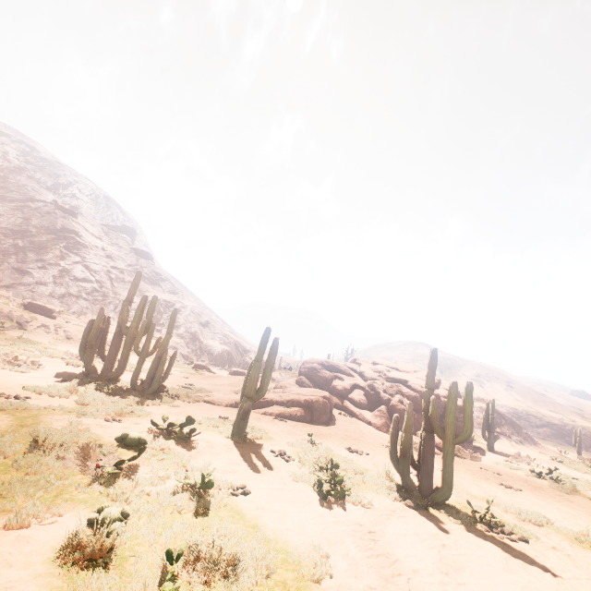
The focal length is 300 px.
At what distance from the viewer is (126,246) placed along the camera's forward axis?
61688 mm

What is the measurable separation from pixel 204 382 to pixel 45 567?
62.4 feet

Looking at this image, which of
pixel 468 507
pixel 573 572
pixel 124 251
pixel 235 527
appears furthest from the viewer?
pixel 124 251

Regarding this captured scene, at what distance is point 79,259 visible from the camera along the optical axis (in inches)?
1732

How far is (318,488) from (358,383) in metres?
15.3

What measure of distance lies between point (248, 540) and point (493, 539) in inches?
207

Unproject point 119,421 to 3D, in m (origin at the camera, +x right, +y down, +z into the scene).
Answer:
(-4.60, 3.29, 7.72)

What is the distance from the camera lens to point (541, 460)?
2200 centimetres

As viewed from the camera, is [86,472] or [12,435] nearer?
[86,472]

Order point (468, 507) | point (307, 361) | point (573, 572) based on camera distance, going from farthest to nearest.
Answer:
point (307, 361) > point (468, 507) > point (573, 572)

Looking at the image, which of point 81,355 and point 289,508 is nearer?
point 289,508

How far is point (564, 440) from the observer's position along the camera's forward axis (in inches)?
1812

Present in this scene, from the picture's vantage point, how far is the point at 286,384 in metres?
21.5

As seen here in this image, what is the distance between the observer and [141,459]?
235 inches

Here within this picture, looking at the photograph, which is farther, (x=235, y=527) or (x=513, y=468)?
(x=513, y=468)

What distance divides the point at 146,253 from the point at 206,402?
179 ft

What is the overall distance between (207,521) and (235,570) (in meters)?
1.20

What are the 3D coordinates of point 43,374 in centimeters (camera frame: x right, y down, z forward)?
(-1035, 325, 1216)

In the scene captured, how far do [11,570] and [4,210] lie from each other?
63.4 metres

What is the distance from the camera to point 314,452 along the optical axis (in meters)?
9.29

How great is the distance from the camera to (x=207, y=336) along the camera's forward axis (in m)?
48.7

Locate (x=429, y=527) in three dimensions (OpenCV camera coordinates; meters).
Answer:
(2.69, 4.65, 5.91)

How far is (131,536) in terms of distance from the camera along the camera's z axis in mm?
3646
